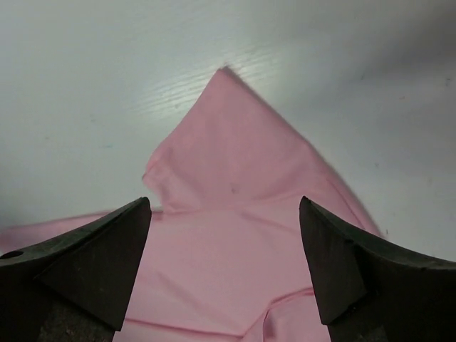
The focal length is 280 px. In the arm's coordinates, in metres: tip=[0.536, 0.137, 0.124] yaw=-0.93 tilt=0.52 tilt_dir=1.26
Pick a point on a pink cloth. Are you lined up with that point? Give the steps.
Pink cloth: at (224, 277)
Spot straight below the gripper: (270, 136)
Offset right in the image ≈ -0.047 m
Offset up in the image ≈ -0.185 m
Image right, in the arm's axes = (cos(yaw), sin(yaw)) = (cos(-0.93), sin(-0.93)) = (0.598, -0.802)
Image up, in the arm's axes = (-sin(yaw), cos(yaw)) = (0.802, 0.598)
Move = offset right × image right + offset up × image up = -0.047 × (0.598, -0.802) + (-0.185) × (0.802, 0.598) = (-0.176, -0.073) m
New position = tip + move = (0.536, 0.137) + (-0.176, -0.073) = (0.360, 0.064) m
Length of the move = √((-0.176)² + (-0.073)²) = 0.191 m
Lined up (within 0.02 m)? 0.191 ≥ 0.02, so no
